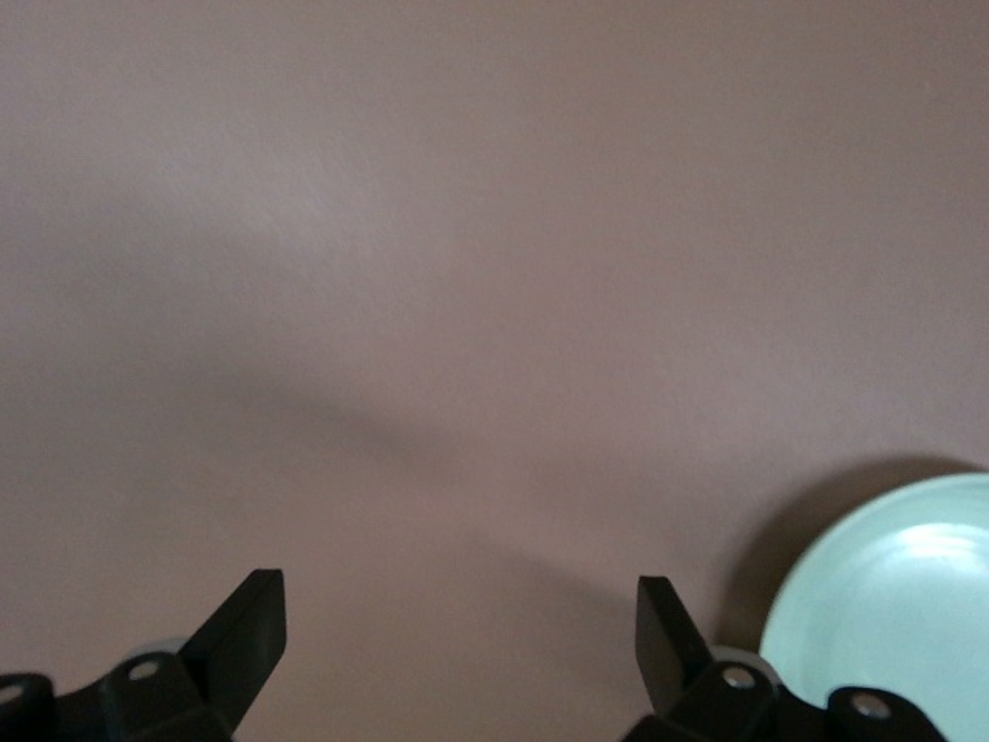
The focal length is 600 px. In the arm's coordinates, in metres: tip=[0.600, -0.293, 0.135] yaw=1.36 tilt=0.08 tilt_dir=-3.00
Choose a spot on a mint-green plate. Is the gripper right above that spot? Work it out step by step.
Mint-green plate: at (881, 606)
Where the gripper would land: (487, 497)
Gap right in the image ≈ 0.193 m
Gap up in the image ≈ -0.055 m
Image right, in the arm's axes = (cos(yaw), sin(yaw)) = (cos(1.36), sin(1.36)) = (0.209, 0.978)
Image up, in the arm's axes = (-sin(yaw), cos(yaw)) = (-0.978, 0.209)
Move = gap right × image right + gap up × image up = 0.193 × (0.209, 0.978) + (-0.055) × (-0.978, 0.209) = (0.094, 0.177) m
Goal = tip + move = (0.600, -0.293) + (0.094, 0.177) = (0.694, -0.116) m
Distance to move = √(0.094² + 0.177²) = 0.200 m
Lined up (within 0.02 m)? 0.200 ≥ 0.02, so no
